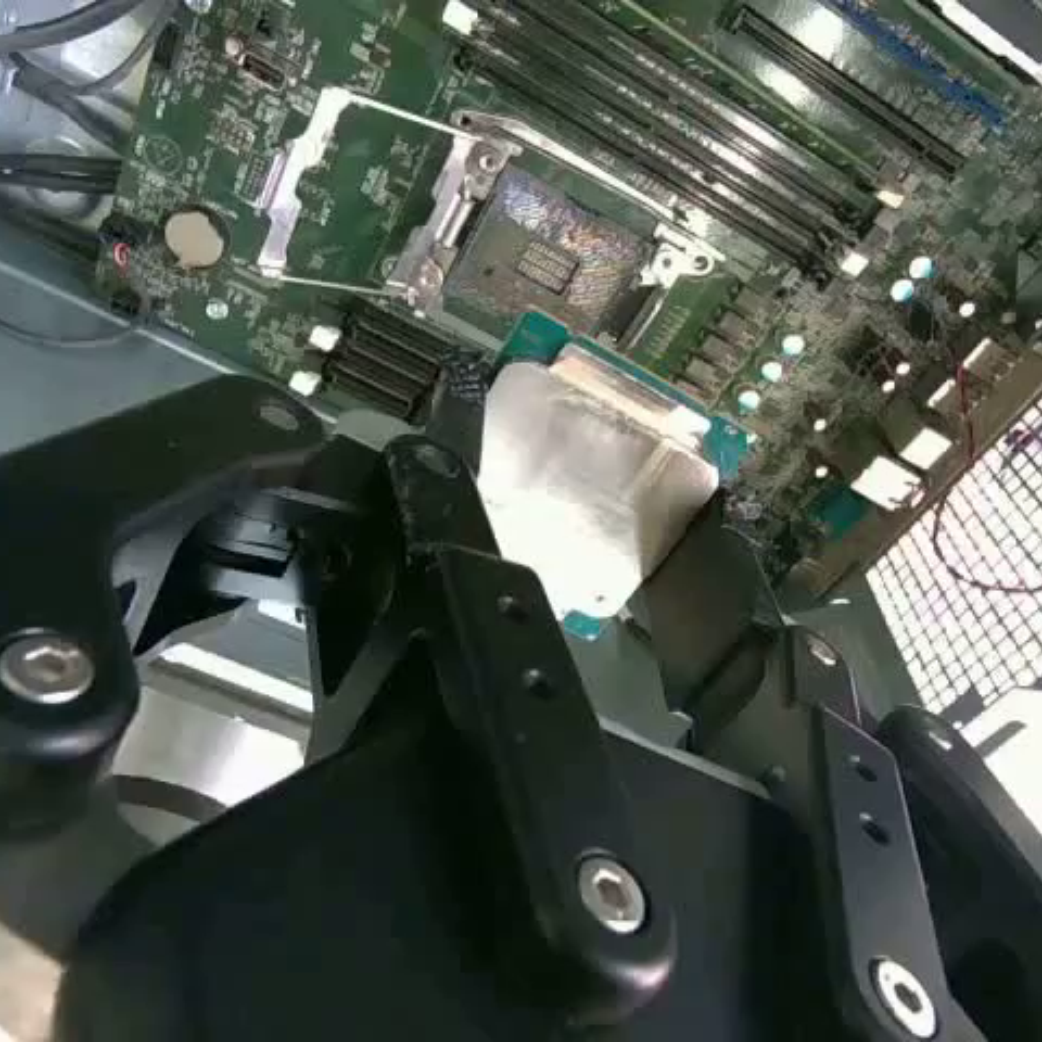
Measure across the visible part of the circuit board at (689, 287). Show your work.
Actual size ≈ 32.9 cm
Edges: (105, 287), (1014, 287)
Size in pixels = 1014 - 105 = 909 px
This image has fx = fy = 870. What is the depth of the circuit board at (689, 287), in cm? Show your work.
Distance from the camera = focal length · actual size / size in pixels = 870 · 32.9 / 909 = 31.5 cm
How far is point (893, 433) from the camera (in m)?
0.324
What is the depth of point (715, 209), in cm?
29.2
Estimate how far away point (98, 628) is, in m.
0.065
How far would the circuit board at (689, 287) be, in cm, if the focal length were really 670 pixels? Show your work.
Distance from the camera = focal length · actual size / size in pixels = 670 · 32.9 / 909 = 24.2 cm
